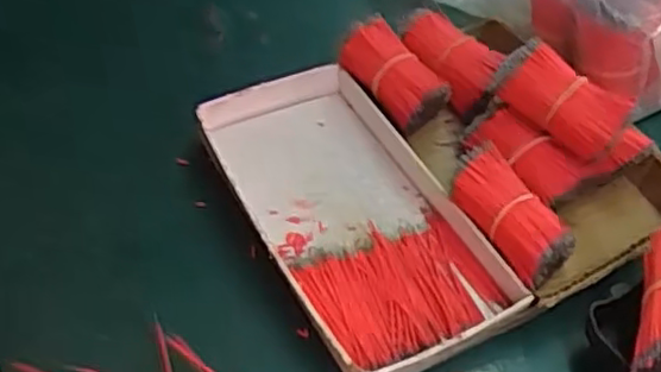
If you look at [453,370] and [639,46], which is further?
[639,46]

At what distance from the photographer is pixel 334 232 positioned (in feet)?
1.328

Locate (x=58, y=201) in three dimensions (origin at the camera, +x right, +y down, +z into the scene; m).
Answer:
(-0.142, 0.008, 0.423)

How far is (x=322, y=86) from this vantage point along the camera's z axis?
0.467 m

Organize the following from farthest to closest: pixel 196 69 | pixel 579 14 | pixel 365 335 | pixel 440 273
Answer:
pixel 196 69 > pixel 579 14 > pixel 440 273 > pixel 365 335

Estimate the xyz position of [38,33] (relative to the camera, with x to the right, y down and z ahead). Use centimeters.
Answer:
(-17.8, -9.3, 49.3)

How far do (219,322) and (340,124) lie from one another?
5.48 inches

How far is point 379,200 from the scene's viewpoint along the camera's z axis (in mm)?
420

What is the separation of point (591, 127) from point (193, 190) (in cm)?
20.6

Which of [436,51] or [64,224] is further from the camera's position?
[436,51]

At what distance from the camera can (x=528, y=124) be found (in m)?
0.404

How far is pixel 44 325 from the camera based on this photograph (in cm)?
38.8

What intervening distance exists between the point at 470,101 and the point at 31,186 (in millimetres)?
243

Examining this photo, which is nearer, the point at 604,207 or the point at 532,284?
the point at 532,284

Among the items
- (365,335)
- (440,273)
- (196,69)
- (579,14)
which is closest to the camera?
(365,335)

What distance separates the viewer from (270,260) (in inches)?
14.88

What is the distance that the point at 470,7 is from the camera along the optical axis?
511mm

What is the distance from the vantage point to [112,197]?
0.424 m

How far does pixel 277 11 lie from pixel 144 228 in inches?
7.15

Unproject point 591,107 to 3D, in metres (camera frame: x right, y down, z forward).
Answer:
(0.129, -0.039, 0.387)

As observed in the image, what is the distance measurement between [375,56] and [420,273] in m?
0.127

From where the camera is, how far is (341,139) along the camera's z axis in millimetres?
449

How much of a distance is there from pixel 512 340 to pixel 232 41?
9.94 inches
